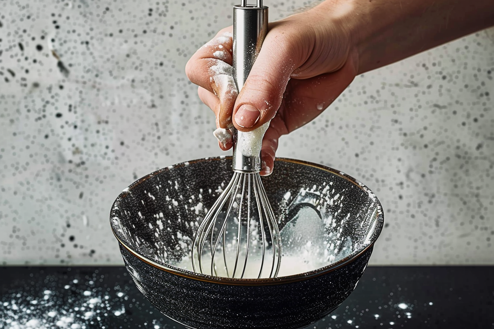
Operator: How far would I have to move to get from the bowl rim located at (x=265, y=280) to the whisk handle located at (x=242, y=67) in a straight line? No need to be exact.
Robot: I'd say 7 inches.
Operator: What's the end-to-end length of the whisk handle? No need to be exact.
Robot: Approximately 5 inches.
Operator: Distance of the bowl rim from the lens? No need to be exact.
Robot: About 19 inches from the camera.
Operator: Longest side of the bowl rim — how long? No need to be exact.
Robot: It's 7 inches long.
